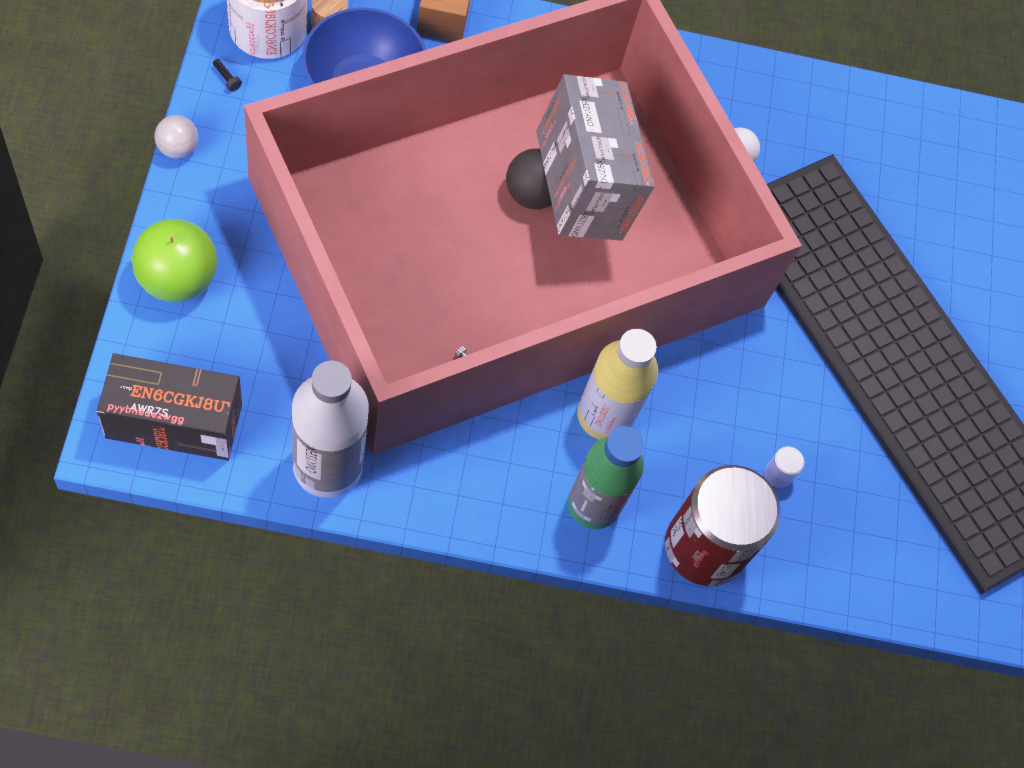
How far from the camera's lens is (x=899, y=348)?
1436 mm

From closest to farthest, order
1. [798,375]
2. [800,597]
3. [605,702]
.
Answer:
[800,597] → [798,375] → [605,702]

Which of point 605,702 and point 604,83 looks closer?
point 604,83

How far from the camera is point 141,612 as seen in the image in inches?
83.32

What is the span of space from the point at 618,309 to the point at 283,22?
1.432 feet

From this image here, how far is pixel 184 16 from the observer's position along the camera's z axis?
251.6 cm

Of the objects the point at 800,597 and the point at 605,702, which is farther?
the point at 605,702

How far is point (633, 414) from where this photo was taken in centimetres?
133.0

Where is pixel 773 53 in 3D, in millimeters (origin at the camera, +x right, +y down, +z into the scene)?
(268, -338, 1573)

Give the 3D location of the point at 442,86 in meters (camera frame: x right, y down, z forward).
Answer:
(-0.064, -0.275, 1.421)

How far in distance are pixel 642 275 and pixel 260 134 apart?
1.241 ft

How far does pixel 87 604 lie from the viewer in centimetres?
211.2

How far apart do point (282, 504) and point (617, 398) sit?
300mm

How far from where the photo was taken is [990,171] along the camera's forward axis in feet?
5.08

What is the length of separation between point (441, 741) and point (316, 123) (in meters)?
1.02

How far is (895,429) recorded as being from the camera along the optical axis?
1398mm

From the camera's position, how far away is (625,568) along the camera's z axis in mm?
1331

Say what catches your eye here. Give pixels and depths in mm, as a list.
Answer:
- can [722,525]: 1240 mm
- bottle [619,384]: 1278 mm
